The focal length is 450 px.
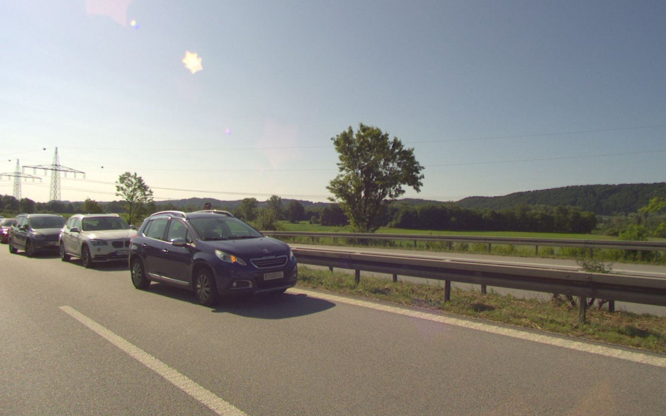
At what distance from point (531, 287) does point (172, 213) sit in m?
6.32

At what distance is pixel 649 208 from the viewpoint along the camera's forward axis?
66.4ft

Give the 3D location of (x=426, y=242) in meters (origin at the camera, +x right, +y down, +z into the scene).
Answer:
(5.44, 1.95, 27.02)

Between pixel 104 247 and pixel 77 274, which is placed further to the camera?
pixel 104 247

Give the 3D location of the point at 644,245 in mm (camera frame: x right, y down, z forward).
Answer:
(10911, 1259, 16819)

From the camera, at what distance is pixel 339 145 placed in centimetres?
3379

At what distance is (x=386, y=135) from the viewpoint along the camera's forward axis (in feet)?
106

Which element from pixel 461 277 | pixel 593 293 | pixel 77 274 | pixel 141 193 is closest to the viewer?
pixel 593 293

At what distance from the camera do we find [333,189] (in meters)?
31.9

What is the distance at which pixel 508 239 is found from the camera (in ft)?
66.3

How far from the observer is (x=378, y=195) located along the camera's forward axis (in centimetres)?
3206

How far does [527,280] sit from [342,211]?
26818 mm

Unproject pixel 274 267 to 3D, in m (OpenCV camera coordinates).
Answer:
(-0.96, 0.93, 7.25)

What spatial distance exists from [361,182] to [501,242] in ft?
41.5

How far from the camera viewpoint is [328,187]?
106ft

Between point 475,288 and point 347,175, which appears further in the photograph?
point 347,175

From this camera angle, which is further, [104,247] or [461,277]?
[104,247]

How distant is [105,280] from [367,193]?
2376 cm

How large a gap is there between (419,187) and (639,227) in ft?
43.7

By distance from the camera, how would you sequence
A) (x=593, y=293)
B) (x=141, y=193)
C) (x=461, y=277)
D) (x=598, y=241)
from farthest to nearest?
(x=141, y=193) → (x=598, y=241) → (x=461, y=277) → (x=593, y=293)

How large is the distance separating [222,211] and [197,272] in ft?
6.24

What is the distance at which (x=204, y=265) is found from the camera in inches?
295

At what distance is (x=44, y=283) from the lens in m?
9.73
